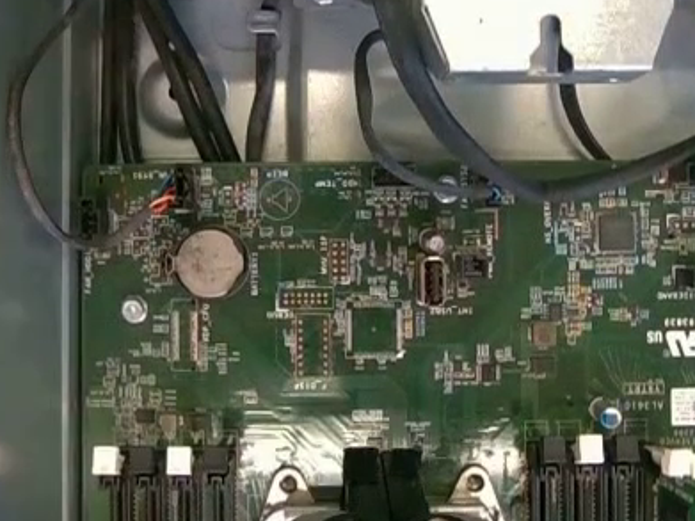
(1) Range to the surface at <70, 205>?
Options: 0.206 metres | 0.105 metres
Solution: 0.206 metres
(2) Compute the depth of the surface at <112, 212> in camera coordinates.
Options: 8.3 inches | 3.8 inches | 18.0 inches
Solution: 8.3 inches
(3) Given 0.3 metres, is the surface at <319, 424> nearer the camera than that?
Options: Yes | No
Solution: Yes
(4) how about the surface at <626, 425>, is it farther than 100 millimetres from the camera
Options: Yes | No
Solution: Yes
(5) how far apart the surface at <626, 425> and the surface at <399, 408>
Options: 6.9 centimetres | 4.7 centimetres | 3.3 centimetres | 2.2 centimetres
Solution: 6.9 centimetres
